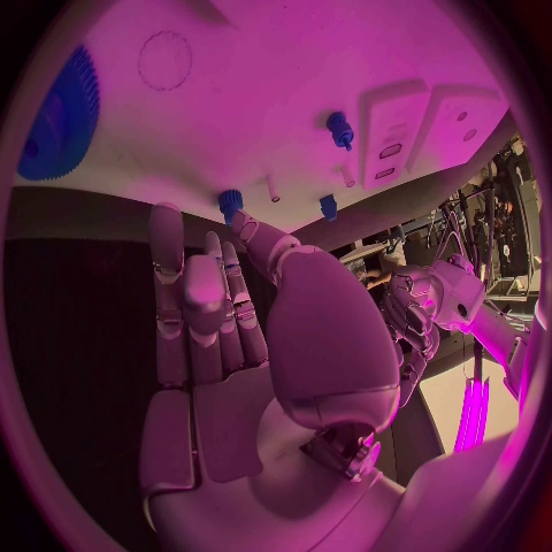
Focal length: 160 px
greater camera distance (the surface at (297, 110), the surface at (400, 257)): surface at (400, 257)
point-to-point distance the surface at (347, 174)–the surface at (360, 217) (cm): 20.7
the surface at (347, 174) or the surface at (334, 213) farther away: surface at (334, 213)
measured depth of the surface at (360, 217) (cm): 29.6
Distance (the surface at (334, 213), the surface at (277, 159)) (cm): 10.1
